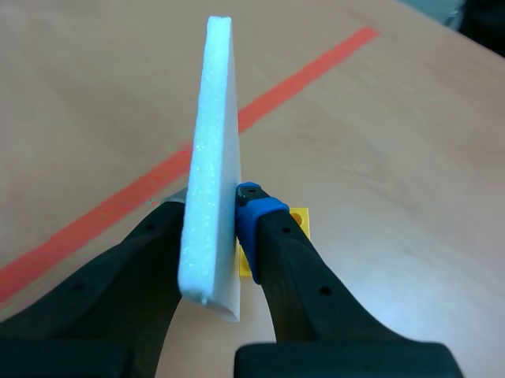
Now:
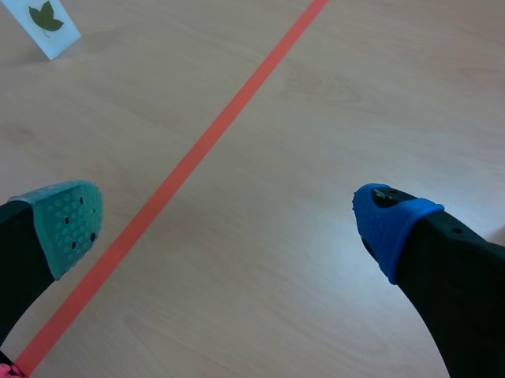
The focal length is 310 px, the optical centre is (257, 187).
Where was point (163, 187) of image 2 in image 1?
[71, 229]
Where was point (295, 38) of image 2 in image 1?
[319, 74]
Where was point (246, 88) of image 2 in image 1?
[239, 117]
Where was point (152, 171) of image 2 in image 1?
[65, 198]
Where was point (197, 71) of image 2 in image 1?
[182, 75]
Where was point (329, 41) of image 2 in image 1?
[360, 90]
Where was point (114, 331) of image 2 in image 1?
out of view
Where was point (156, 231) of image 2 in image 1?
[29, 300]
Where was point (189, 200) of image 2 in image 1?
hidden
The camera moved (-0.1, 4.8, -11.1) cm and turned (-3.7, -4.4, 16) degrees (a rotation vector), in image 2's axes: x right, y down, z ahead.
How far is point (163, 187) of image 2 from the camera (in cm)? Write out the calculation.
Match in image 1: (71, 229)
Lens distortion: small
With the camera's turn undone = (71, 229) rotated by (3.7, 4.4, -16) degrees = (118, 252)
Shift in y = 252 - 187 = 65 px
Pixels from centre = 252 - 187 = 65 px
Depth = (focal length × move down - pixels from centre × move ahead) / shift = (310 × 4.8 - 65 × (-11.1)) / 65 = (1488 - (-721.5)) / 65 = 2209.5 / 65 = 34.0 cm
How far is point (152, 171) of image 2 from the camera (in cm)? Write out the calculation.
Match in image 1: (65, 198)
Lens distortion: small
With the camera's turn undone = (65, 198) rotated by (3.7, 4.4, -16) degrees = (104, 225)
Shift in y = 225 - 171 = 54 px
Pixels from centre = 225 - 187 = 38 px
Depth = (focal length × move down - pixels from centre × move ahead) / shift = (310 × 4.8 - 38 × (-11.1)) / 54 = (1488 - (-421.8)) / 54 = 1909.8 / 54 = 35.4 cm
